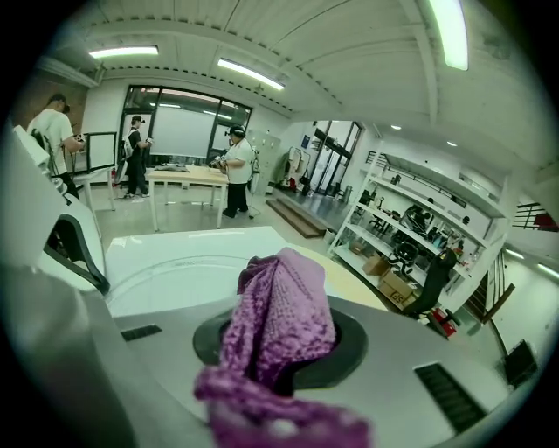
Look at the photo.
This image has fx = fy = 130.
For my depth test, please say which of the point at [208, 172] and the point at [300, 213] is the farther object.
(A) the point at [208, 172]
(B) the point at [300, 213]
=> B
i need the depth for the point at [379, 230]
(A) 1.30 m
(B) 4.22 m
(C) 2.35 m
=> B
Need depth of the point at [180, 206] from the camera.
(A) 2.09 m
(B) 4.05 m
=> A
I need to know which of the point at [193, 135] and the point at [189, 227] is farther from the camera.
(A) the point at [189, 227]
(B) the point at [193, 135]
=> B
Give me the range from the camera to the point at [382, 248].
(A) 0.75 m
(B) 1.49 m
=> B
How far would I have to move to get from the point at [193, 135] to the point at [208, 172] in a straight line?
(A) 5.00 m
(B) 1.07 m
(C) 10.83 m
(D) 2.31 m
=> D
